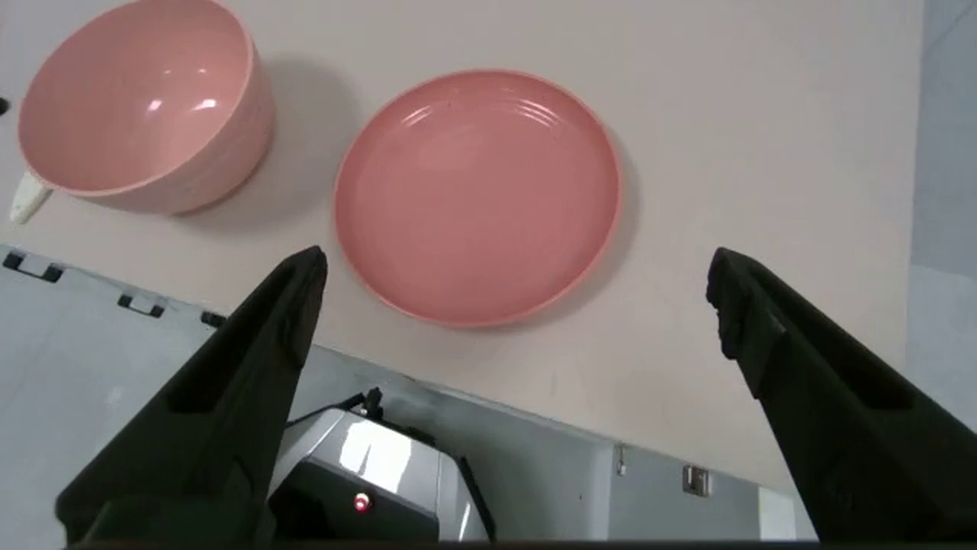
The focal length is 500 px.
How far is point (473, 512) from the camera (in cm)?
79.8
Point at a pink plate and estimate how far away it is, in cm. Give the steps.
Pixel: (477, 203)
Edges: (378, 296), (575, 99)
Size in pixels = √((575 − 378)² + (296 − 99)²) = 279 px
True size ≈ 16.8 cm
Depth = focal length × true size ÷ size in pixels = 500 × 16.8 ÷ 279 = 30.1 cm
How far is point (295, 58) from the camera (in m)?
0.38
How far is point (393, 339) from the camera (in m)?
0.29
